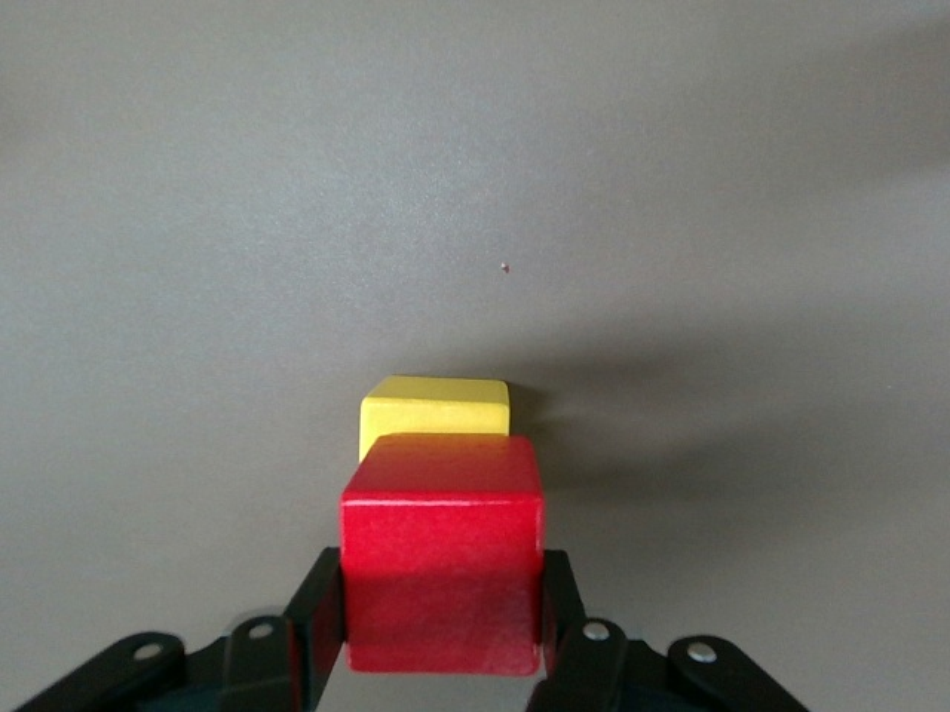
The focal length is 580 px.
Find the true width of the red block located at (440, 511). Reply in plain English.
Measured across, the red block located at (440, 511) comes to 50 mm.
